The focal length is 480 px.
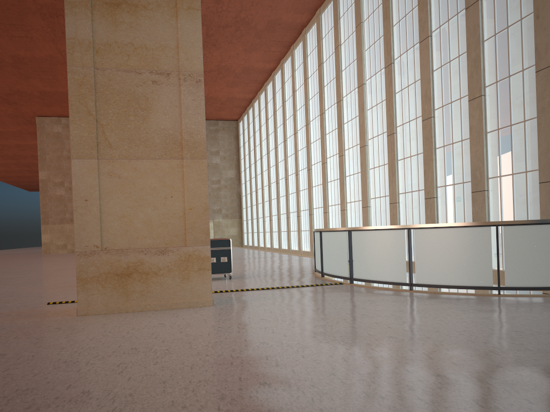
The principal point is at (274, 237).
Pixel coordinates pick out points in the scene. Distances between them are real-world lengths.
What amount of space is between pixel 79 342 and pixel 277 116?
133 feet

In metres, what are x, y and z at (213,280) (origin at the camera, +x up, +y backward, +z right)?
(-1.61, -17.72, -2.29)

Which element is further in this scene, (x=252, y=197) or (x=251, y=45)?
(x=252, y=197)

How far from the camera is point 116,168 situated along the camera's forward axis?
10873 mm

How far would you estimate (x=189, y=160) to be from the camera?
11.3 m

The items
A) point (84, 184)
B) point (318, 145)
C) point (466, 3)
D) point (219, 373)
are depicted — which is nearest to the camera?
point (219, 373)

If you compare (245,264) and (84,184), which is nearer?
(84,184)

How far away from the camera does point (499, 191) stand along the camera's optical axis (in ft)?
55.7

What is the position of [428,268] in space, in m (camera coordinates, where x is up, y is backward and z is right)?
(-0.81, -12.27, 3.96)

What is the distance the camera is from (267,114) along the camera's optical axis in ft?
162

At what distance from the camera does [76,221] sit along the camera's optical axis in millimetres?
10643

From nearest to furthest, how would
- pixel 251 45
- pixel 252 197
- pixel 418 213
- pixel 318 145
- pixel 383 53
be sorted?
pixel 418 213 < pixel 383 53 < pixel 318 145 < pixel 251 45 < pixel 252 197

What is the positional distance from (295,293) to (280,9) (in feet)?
88.2

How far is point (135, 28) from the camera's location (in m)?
11.0

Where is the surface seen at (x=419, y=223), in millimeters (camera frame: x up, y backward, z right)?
(638, -22129, 6739)

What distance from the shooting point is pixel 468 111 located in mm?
18466

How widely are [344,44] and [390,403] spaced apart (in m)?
28.8

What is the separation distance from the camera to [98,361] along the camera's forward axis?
21.8 feet

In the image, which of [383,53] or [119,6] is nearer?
[119,6]

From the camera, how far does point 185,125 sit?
36.8 ft

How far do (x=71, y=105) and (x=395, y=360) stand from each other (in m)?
8.83

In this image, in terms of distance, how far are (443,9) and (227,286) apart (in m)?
14.6

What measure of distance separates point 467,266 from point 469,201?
789 cm
